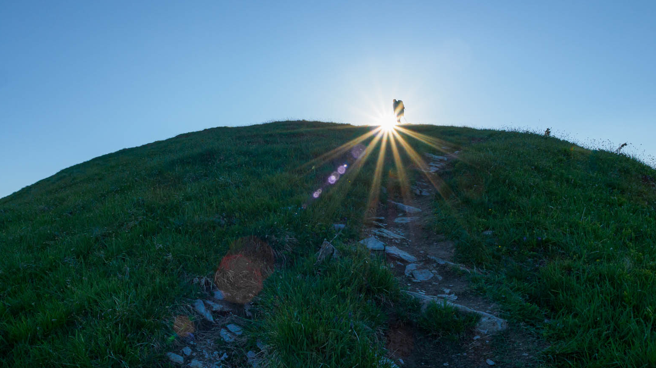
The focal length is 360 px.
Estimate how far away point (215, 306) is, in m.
4.61
